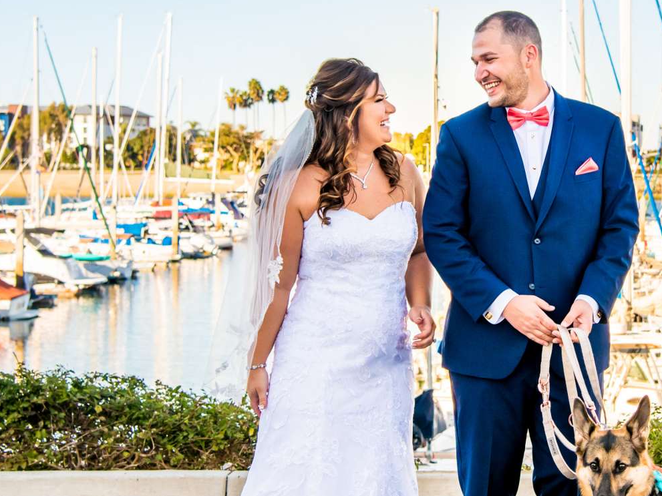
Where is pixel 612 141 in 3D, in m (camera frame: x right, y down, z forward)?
(1.18, -0.45, 4.75)

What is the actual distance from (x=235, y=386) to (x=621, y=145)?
2.52 m

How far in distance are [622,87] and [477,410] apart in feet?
60.7

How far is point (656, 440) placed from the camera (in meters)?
7.28

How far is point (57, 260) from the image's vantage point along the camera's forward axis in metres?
53.3

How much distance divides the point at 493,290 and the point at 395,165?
0.78 m

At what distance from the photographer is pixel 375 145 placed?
16.1ft

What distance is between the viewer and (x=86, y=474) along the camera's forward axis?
278 inches

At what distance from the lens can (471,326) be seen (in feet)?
15.1

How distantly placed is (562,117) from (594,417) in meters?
1.29

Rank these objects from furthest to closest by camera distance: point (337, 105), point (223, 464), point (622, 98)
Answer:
point (622, 98) > point (223, 464) > point (337, 105)

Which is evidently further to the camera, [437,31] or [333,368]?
[437,31]

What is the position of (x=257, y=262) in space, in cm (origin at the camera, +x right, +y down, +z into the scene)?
(-31, 6, 503)

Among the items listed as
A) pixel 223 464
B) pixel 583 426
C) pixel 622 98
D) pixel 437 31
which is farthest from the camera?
pixel 437 31

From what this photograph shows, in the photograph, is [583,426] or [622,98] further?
[622,98]

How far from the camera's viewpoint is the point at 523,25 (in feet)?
14.8

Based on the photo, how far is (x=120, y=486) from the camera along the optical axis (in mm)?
7050

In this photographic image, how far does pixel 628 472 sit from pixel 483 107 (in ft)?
5.34

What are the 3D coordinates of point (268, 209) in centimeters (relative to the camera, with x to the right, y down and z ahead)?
(-25, -16, 494)

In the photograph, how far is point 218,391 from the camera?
6.63 m

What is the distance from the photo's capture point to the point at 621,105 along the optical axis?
23.1 meters

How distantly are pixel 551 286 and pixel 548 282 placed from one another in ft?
0.06

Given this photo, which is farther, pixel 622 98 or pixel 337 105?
pixel 622 98
